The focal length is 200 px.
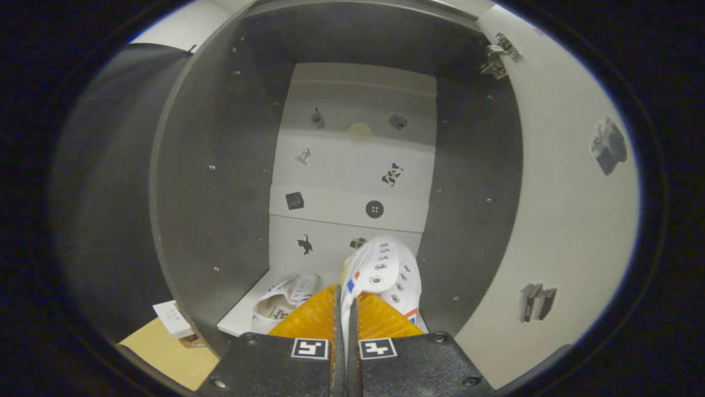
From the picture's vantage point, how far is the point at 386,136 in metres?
0.422

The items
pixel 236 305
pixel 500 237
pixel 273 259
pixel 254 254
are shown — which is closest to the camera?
pixel 500 237

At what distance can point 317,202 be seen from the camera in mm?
427

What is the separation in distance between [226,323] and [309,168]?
385 mm

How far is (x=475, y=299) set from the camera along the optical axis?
0.183m

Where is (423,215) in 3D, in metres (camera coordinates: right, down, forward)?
(0.156, 0.040, 0.425)

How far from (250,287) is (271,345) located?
0.368 metres

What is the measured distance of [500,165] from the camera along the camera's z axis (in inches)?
7.58

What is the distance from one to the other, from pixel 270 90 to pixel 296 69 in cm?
16.3

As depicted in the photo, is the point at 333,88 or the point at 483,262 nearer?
the point at 483,262

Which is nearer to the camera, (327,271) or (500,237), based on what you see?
(500,237)

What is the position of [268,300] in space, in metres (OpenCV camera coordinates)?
(-0.131, 0.183, 0.263)

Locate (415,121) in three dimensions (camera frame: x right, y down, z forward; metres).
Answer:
(0.145, -0.204, 0.418)

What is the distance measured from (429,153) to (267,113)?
13.87 inches

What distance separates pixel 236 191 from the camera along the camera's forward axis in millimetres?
286

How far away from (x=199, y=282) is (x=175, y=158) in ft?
0.606

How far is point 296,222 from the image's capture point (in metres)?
0.430

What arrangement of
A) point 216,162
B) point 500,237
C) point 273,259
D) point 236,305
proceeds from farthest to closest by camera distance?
point 273,259 → point 236,305 → point 216,162 → point 500,237

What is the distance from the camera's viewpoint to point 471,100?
0.253 metres

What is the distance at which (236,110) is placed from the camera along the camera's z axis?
0.237 meters

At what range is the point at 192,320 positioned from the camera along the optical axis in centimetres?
15.3

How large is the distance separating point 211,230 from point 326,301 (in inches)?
8.27

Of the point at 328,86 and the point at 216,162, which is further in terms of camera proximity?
the point at 328,86
